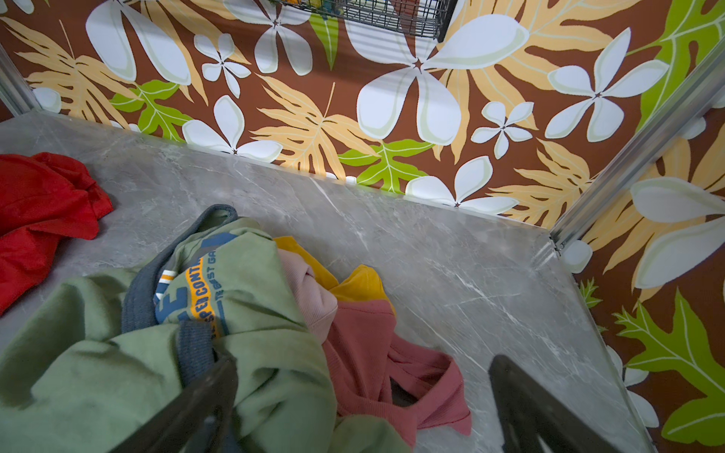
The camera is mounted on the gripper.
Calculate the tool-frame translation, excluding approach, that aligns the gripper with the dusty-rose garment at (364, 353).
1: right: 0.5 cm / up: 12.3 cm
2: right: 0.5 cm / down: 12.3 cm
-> 2
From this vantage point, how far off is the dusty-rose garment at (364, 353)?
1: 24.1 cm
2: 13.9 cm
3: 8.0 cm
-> 1
